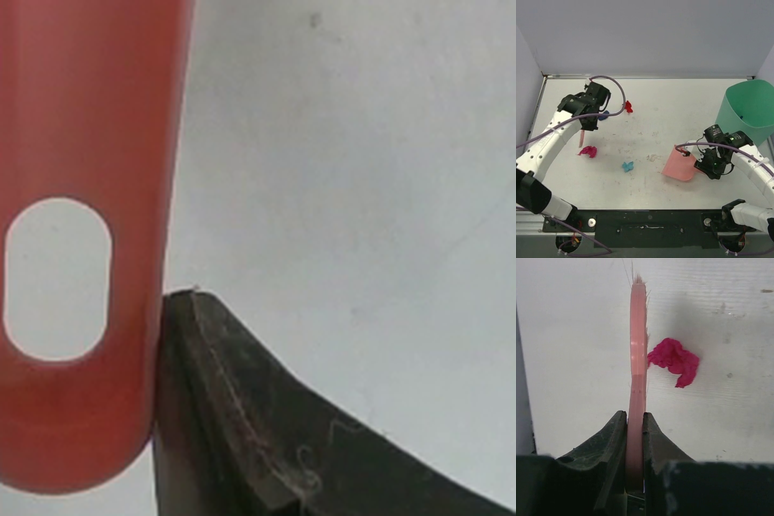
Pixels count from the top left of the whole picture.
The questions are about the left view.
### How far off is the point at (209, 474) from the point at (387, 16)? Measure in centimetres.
~16.9 centimetres

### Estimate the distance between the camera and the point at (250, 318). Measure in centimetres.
~29.4 centimetres

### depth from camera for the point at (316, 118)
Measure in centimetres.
~25.1 centimetres

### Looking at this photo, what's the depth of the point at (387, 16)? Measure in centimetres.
~23.5 centimetres

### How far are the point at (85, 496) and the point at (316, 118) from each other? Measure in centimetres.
~15.4 centimetres

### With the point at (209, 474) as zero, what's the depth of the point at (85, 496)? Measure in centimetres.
~25.9 centimetres

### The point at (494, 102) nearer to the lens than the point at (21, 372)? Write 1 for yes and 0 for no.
0

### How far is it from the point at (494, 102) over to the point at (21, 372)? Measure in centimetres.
~15.5 centimetres

